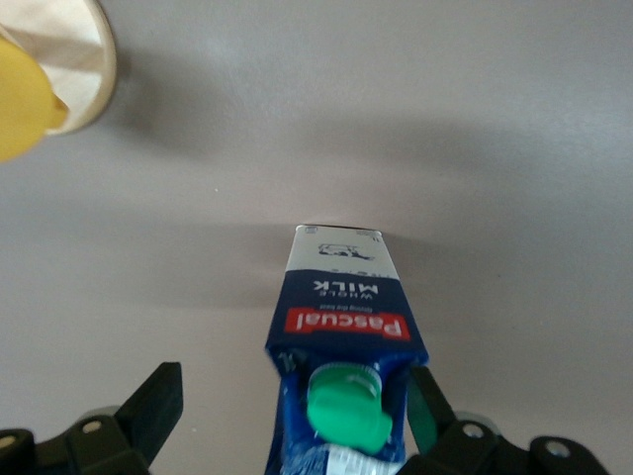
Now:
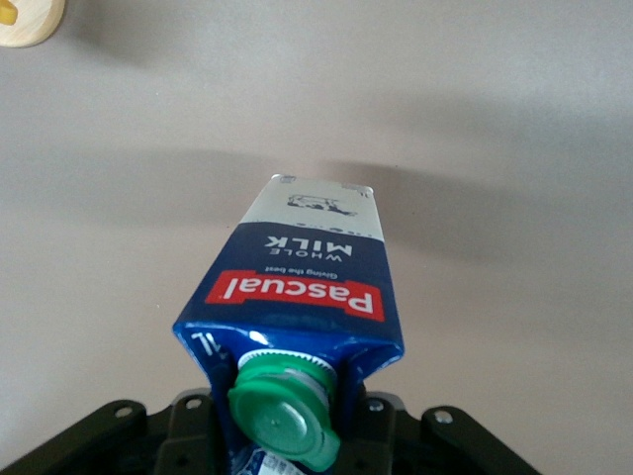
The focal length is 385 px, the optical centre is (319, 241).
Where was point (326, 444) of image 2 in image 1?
moved
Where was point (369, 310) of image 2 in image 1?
moved
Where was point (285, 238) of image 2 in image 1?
moved
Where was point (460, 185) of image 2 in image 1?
[569, 297]
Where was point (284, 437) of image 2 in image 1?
moved
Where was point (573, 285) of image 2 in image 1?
out of view
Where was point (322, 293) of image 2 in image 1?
moved
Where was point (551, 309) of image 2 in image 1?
out of view
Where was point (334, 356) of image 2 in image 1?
moved
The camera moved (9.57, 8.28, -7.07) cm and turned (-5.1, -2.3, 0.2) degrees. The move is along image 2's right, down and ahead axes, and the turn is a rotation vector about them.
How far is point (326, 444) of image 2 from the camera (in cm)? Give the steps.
In image 1: it moved, so can't triangulate
Estimated depth ≈ 11.4 cm
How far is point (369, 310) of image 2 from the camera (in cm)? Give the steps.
In image 1: it moved, so can't triangulate
Estimated depth ≈ 12.6 cm
